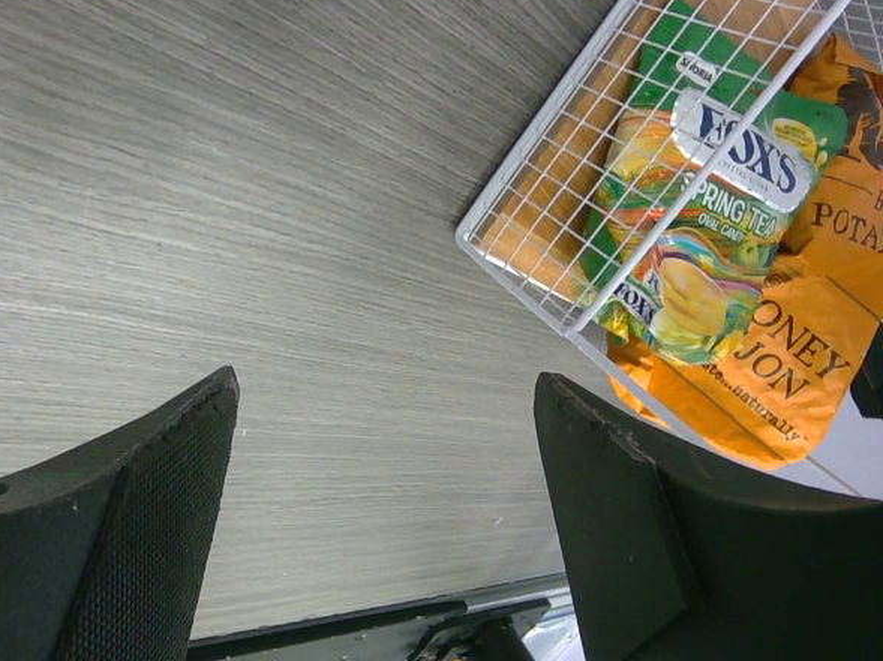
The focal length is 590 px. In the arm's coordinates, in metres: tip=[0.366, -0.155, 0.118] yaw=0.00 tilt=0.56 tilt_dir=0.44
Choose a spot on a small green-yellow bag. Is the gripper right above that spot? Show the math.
Small green-yellow bag: at (703, 212)
Going straight down, the gripper lands at: (258, 209)
Offset right in the image ≈ 0.182 m
Offset up in the image ≈ -0.020 m
Image right, in the arm's axes = (cos(yaw), sin(yaw)) = (cos(0.00), sin(0.00)) = (1.000, 0.000)
Image up, in the arm's axes = (-sin(yaw), cos(yaw)) = (0.000, 1.000)
Move = offset right × image right + offset up × image up = 0.182 × (1.000, 0.000) + (-0.020) × (0.000, 1.000) = (0.182, -0.020) m
Target = tip + move = (0.366, -0.155) + (0.182, -0.020) = (0.548, -0.175) m
Length of the move = √(0.182² + (-0.020)²) = 0.183 m
Lined up (within 0.02 m)? 0.183 ≥ 0.02, so no
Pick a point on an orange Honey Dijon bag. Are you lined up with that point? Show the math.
Orange Honey Dijon bag: at (808, 361)
Going straight down, the gripper lands at: (258, 209)
Offset right in the image ≈ 0.236 m
Offset up in the image ≈ -0.096 m
Image right, in the arm's axes = (cos(yaw), sin(yaw)) = (cos(0.00), sin(0.00)) = (1.000, 0.000)
Image up, in the arm's axes = (-sin(yaw), cos(yaw)) = (0.000, 1.000)
Move = offset right × image right + offset up × image up = 0.236 × (1.000, 0.000) + (-0.096) × (0.000, 1.000) = (0.236, -0.096) m
Target = tip + move = (0.366, -0.155) + (0.236, -0.096) = (0.602, -0.251) m
Length of the move = √(0.236² + (-0.096)²) = 0.255 m
Lined up (within 0.02 m)? 0.255 ≥ 0.02, so no
